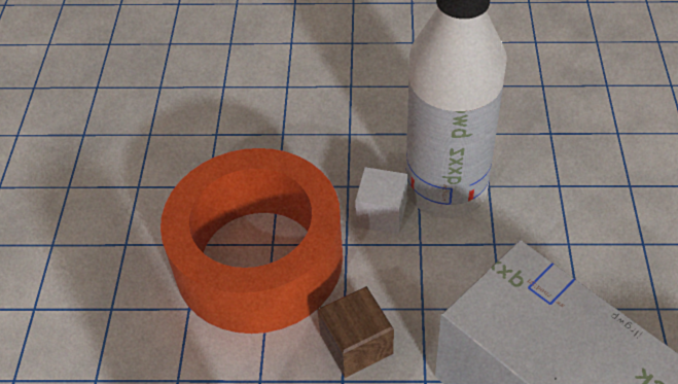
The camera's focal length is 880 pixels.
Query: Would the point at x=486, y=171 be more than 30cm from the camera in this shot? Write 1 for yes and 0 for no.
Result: 1
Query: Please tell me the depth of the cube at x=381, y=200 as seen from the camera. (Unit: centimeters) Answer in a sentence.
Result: Along the camera's viewing axis, the cube at x=381, y=200 is 57.6cm out.
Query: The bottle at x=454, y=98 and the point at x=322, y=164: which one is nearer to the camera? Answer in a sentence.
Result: Comparing how far the bottle at x=454, y=98 and the point at x=322, y=164 are from the camera, the nearer is the bottle at x=454, y=98.
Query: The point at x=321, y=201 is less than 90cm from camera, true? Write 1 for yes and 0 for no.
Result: 1
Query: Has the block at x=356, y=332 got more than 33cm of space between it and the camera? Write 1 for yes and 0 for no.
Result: 1
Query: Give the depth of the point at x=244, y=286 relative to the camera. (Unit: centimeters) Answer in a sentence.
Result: Along the camera's viewing axis, the point at x=244, y=286 is 51.8cm out.
